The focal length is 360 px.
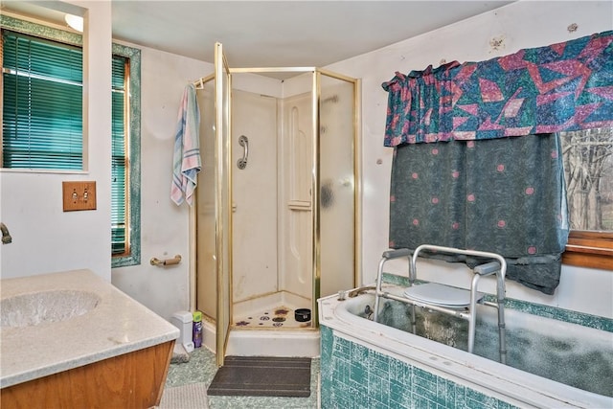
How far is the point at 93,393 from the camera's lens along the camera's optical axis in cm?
83

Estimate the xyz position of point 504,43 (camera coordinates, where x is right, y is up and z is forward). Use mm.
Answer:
(1089, 886, 1987)

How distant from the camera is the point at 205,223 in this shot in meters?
2.66

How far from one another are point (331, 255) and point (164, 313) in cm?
133

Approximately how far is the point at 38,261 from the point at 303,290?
2.13 meters

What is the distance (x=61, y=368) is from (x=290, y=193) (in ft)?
8.85

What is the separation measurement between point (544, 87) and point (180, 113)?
2241 millimetres

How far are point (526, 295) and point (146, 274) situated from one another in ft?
8.00

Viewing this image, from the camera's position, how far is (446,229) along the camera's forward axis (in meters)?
2.18

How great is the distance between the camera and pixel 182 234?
9.16 feet

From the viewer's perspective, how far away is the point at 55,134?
2.08 m

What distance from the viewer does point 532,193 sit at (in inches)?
72.5

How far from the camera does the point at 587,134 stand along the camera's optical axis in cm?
180

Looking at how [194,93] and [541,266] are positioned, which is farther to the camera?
[194,93]

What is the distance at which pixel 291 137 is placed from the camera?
3.37 metres

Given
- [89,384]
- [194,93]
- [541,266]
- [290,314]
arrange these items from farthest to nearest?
1. [290,314]
2. [194,93]
3. [541,266]
4. [89,384]

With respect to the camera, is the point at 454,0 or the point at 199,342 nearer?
the point at 454,0

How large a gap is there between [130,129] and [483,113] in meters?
2.24

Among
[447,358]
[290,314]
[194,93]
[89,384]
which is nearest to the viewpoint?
[89,384]

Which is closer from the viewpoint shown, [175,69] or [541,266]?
[541,266]

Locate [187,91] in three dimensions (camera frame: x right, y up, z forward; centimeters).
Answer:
(-86, 81, 260)

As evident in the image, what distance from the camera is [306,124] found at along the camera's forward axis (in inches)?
126

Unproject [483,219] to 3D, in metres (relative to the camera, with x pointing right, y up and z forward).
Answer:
(0.99, -0.09, 2.02)
